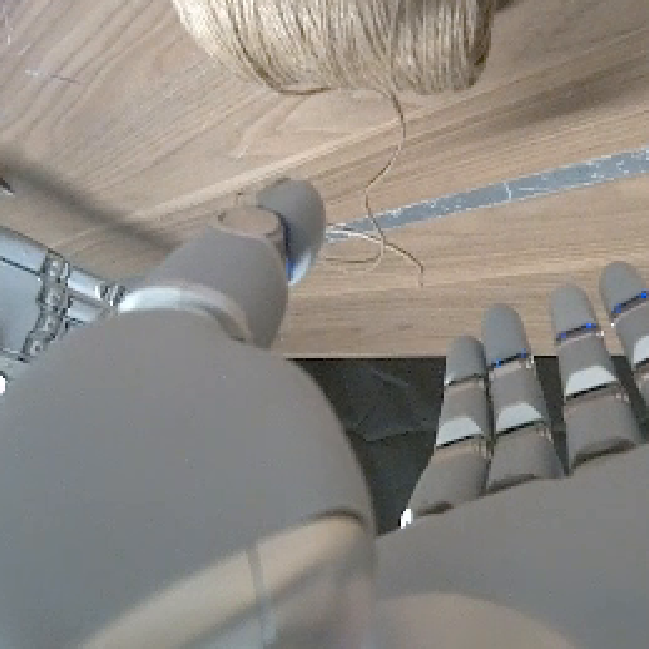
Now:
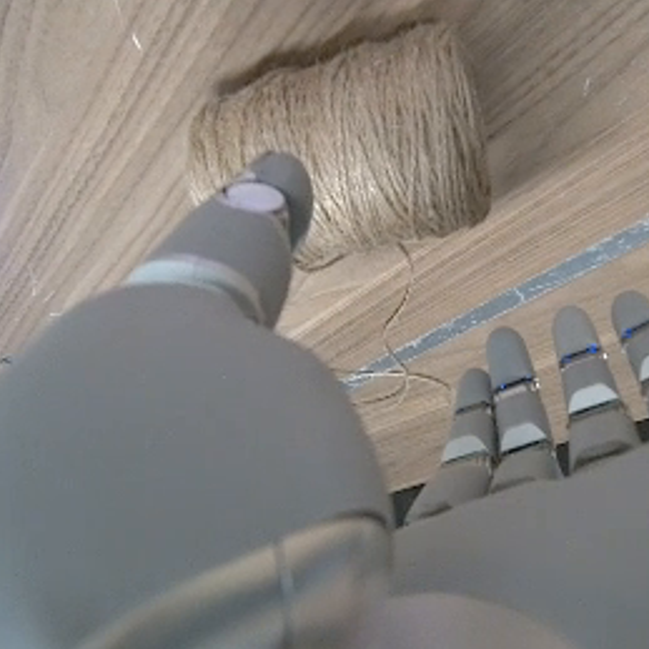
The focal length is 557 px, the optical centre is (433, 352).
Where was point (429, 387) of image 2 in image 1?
[404, 262]
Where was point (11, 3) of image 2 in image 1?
out of view
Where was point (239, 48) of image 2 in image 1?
out of view
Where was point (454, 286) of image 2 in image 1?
[444, 163]
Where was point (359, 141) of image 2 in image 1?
out of view
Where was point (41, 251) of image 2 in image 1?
out of view
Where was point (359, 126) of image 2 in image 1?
out of view
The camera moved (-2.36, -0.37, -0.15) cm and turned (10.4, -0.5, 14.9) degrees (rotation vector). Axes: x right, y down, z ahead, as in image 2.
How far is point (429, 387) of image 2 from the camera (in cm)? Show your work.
Same point in image 1: (404, 262)
Lens distortion: small, but non-square pixels can throw off triangulation
Depth ≈ 49.0 cm
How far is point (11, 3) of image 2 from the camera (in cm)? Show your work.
Same point in image 1: out of view, so can't triangulate
Depth ≈ 20.6 cm
